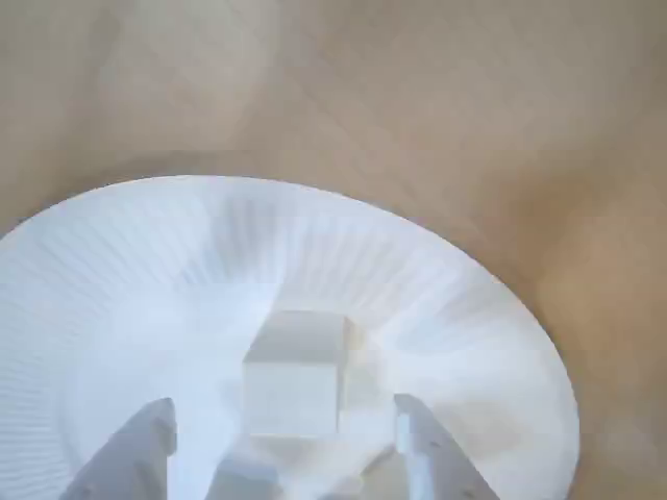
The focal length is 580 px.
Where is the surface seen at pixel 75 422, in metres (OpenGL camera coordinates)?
(-0.094, -0.055, -0.147)

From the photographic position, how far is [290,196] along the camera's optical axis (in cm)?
12.2

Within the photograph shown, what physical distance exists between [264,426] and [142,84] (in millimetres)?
86

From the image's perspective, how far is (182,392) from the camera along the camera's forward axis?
0.15 meters

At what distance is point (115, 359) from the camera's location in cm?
14.5

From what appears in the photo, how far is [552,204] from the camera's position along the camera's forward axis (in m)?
0.13

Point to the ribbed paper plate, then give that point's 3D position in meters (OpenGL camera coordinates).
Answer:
(137,234), at (-0.057, 0.003, -0.126)

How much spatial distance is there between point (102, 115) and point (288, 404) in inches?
3.32

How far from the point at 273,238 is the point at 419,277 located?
0.113 ft

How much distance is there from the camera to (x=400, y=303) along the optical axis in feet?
0.45

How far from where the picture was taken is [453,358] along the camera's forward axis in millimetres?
143

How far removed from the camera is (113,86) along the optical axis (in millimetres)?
122

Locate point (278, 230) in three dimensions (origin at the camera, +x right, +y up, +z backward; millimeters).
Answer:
(-22, 4, -128)

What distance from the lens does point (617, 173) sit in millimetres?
126

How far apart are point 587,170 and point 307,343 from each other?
7.7 centimetres

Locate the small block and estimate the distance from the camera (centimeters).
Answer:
(294, 373), 12.1 centimeters
